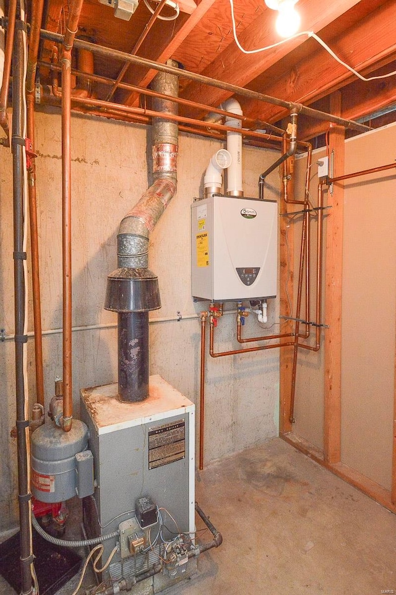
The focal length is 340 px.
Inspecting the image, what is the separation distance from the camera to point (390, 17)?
147cm

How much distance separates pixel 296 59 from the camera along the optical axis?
1.86 metres

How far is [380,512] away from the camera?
6.36ft

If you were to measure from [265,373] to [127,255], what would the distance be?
5.09ft

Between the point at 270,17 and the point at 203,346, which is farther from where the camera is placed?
the point at 203,346

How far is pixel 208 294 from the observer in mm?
2043

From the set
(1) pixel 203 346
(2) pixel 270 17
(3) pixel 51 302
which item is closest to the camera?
(2) pixel 270 17

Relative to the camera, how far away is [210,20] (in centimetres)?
152

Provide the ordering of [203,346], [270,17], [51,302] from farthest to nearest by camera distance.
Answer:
[203,346], [51,302], [270,17]

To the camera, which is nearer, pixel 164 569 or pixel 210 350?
pixel 164 569

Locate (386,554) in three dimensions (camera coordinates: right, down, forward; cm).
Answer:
(93, 126, 167)

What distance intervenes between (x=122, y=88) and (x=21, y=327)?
133cm

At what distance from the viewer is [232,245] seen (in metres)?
2.01

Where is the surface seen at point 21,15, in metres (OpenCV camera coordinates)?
(-0.61, -0.99, 1.18)

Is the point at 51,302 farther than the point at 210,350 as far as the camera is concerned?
No

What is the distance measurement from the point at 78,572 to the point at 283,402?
1.73m

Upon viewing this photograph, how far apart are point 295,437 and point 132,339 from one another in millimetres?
1777

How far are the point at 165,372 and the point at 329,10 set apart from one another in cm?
196

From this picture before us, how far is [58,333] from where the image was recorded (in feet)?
6.17

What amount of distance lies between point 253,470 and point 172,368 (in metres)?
0.91

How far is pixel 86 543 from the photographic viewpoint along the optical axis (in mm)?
1318

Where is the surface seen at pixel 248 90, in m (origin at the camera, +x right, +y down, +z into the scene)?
(0.25, -1.02, 1.67)

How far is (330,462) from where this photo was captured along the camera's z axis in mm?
2301
